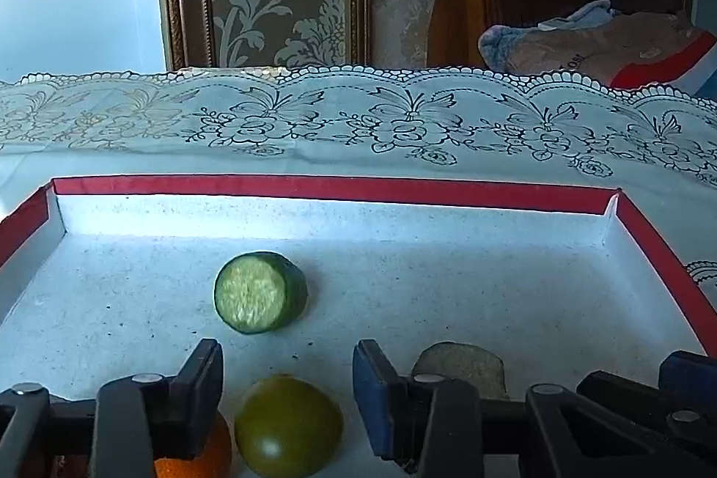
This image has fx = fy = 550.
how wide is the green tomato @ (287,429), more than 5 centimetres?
No.

